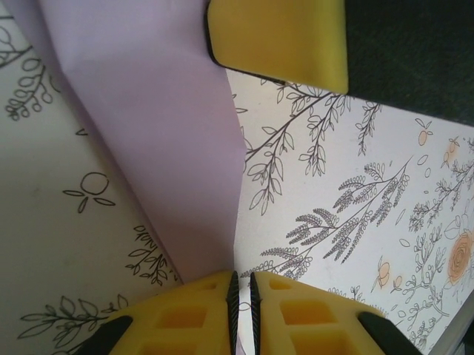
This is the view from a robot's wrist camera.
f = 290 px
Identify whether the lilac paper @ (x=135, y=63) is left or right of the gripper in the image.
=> left
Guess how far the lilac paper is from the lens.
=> approx. 6.8 cm
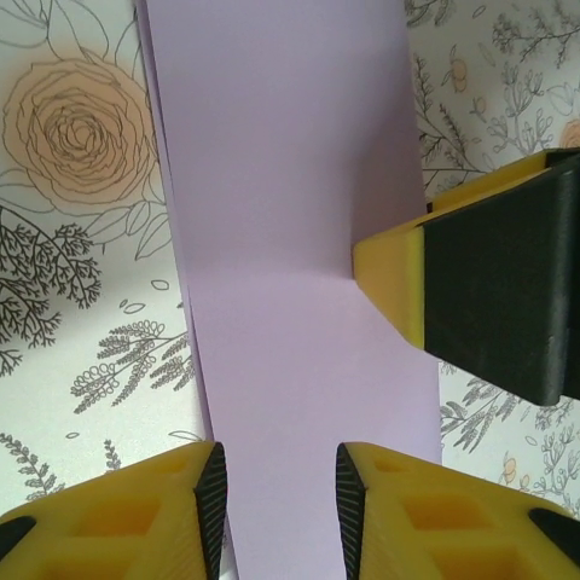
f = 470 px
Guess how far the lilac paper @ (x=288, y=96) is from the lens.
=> approx. 15.7 cm
